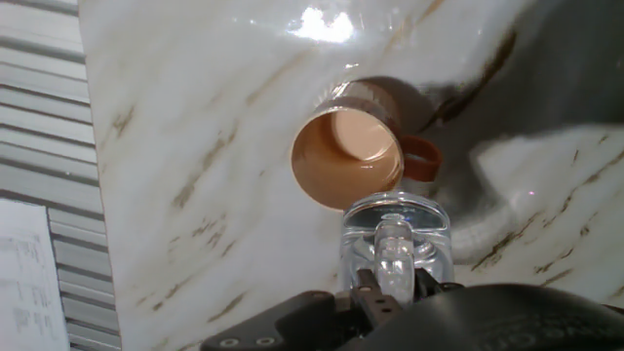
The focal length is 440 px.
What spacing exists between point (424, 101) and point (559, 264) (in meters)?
0.21

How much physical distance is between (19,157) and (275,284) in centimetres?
32.9

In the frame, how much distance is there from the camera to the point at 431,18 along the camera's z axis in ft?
1.20

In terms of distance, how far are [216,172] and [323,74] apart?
0.505 ft

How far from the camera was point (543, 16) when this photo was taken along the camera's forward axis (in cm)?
35.2

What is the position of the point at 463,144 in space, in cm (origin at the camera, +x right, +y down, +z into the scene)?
(13.2, -3.0, 40.2)

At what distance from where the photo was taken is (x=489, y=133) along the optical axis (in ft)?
1.29

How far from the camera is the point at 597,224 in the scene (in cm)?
40.8

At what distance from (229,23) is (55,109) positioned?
0.23 metres

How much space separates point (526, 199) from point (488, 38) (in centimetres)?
15.2

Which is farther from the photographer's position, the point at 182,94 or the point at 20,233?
the point at 20,233

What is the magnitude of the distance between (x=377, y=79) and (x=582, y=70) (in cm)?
16.6

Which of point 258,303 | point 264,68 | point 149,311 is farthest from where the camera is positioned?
point 149,311

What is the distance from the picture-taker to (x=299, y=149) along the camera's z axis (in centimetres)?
33.8

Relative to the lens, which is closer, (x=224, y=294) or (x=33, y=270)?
(x=224, y=294)

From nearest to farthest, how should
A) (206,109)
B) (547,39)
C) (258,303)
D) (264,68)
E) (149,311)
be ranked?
1. (547,39)
2. (264,68)
3. (206,109)
4. (258,303)
5. (149,311)

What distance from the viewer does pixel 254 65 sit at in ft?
1.34

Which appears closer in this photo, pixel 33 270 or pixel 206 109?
pixel 206 109

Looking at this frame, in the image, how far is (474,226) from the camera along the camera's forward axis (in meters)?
0.43

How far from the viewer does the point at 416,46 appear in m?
0.38

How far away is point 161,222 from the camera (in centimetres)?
50.2

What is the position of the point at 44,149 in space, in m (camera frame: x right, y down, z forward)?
(-0.307, -0.031, 0.497)

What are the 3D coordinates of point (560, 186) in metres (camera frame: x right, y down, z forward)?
(0.219, 0.009, 0.401)
